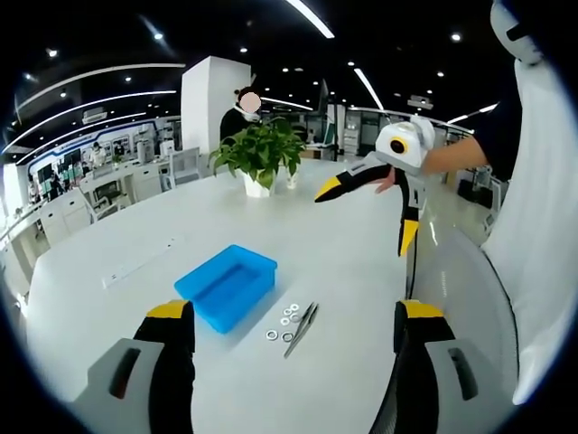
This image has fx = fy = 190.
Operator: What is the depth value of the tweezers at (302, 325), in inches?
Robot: 10.9 in
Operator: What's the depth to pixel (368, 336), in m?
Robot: 0.246 m
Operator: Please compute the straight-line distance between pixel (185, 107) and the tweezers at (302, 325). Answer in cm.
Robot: 402.5 cm
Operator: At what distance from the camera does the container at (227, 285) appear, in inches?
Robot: 13.9 in
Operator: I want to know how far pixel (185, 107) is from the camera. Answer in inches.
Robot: 110.8 in
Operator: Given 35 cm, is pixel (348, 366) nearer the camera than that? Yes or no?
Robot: yes
